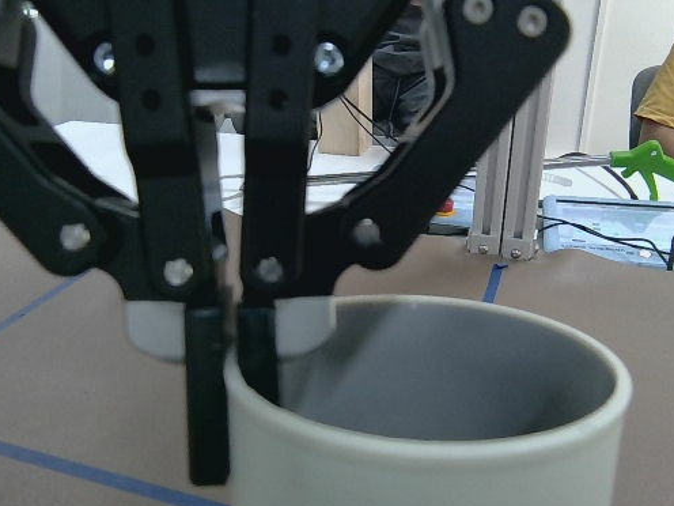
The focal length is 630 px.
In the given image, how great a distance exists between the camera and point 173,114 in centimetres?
11.6

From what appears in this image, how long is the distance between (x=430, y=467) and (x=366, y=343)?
0.230ft

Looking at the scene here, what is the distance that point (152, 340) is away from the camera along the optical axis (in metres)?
0.13

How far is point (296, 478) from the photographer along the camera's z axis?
4.06 inches

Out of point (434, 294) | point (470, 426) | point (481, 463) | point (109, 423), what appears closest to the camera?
point (481, 463)

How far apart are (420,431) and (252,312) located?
7.4cm

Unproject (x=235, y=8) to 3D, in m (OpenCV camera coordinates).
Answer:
(-0.018, -0.044, 0.114)

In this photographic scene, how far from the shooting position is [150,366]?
1.628 ft

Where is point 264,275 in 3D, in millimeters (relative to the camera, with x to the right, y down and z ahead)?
(-14, 4, 118)

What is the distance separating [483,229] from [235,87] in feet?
1.77

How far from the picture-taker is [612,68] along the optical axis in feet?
7.42

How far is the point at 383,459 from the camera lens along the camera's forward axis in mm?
96

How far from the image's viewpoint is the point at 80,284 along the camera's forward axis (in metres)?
0.62

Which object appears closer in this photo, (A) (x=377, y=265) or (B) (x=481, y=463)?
(B) (x=481, y=463)

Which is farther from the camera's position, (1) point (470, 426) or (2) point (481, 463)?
(1) point (470, 426)

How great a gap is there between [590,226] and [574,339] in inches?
32.34

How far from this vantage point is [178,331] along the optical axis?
0.429ft

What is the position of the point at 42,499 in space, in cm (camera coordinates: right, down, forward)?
(-17.4, 14.6, 37.6)

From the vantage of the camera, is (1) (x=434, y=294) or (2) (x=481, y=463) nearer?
(2) (x=481, y=463)

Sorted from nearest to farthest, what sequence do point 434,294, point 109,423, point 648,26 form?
point 109,423 < point 434,294 < point 648,26

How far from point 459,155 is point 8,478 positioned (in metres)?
0.39

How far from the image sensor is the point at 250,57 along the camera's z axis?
0.374 feet

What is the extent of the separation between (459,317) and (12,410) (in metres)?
0.40
